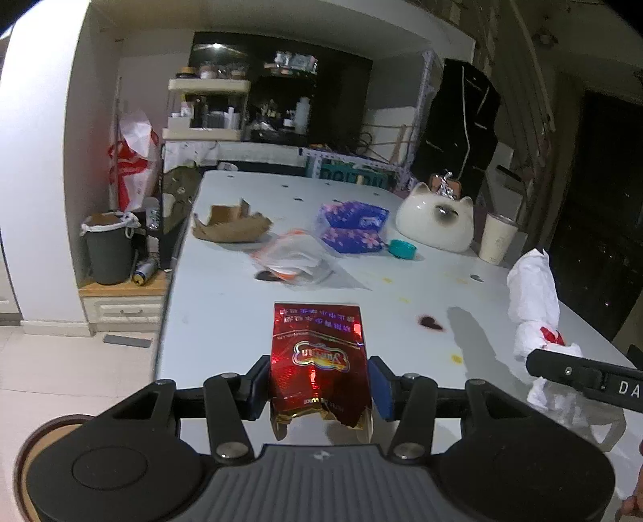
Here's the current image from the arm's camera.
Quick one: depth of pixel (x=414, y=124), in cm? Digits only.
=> 108.0
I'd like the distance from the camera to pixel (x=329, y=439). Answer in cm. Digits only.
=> 17.5
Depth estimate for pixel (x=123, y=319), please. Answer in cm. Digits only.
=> 114.0
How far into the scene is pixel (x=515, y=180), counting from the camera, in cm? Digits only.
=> 139.7
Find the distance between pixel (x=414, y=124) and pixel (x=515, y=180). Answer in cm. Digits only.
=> 80.3
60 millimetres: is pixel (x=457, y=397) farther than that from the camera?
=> Yes.
